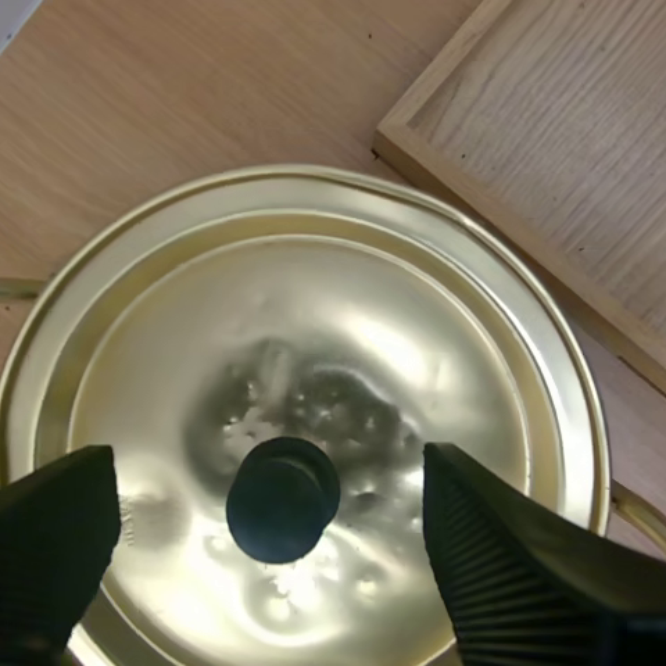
Q1. Distance from camera: which is greater, the lid or the small black knob?
(A) the lid
(B) the small black knob
A1. (A)

Q2. Set the gripper width for the small black knob: how wide is it?
(A) 7 millimetres
(B) 24 millimetres
(C) 13 millimetres
(D) 4 millimetres
A2. (B)

